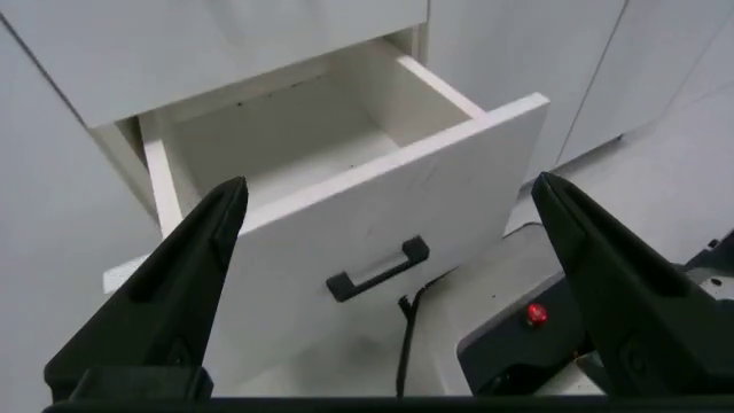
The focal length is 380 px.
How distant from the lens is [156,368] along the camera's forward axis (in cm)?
6.8

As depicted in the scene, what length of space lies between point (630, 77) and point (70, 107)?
930mm

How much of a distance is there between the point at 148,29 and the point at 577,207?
0.343m

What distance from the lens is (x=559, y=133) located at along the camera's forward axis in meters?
0.743

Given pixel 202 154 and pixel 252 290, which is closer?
pixel 252 290

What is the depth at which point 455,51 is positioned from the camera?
47.6cm

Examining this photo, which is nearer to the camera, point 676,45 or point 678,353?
point 678,353

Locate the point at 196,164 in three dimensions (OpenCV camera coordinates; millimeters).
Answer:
(-235, -67, 530)

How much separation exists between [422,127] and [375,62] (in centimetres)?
11.6

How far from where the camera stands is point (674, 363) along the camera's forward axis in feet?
0.244

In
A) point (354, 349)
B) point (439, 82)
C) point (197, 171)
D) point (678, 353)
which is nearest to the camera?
point (678, 353)

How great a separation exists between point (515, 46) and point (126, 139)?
1.632 ft

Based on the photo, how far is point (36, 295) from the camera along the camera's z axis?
1.325 feet

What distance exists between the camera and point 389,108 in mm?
521

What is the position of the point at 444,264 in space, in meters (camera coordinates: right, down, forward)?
(0.095, 0.061, 0.440)

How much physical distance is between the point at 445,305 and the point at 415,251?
25.4 centimetres

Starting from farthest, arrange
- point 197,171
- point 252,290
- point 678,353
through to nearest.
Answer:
point 197,171 > point 252,290 > point 678,353

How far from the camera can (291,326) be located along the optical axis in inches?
13.99

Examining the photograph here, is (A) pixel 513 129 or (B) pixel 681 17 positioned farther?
(B) pixel 681 17

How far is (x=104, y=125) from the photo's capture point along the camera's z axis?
335 millimetres

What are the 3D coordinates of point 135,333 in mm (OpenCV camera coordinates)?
(-45, 24, 74)

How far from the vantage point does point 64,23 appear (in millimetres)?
279

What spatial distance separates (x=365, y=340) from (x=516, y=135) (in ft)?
1.666
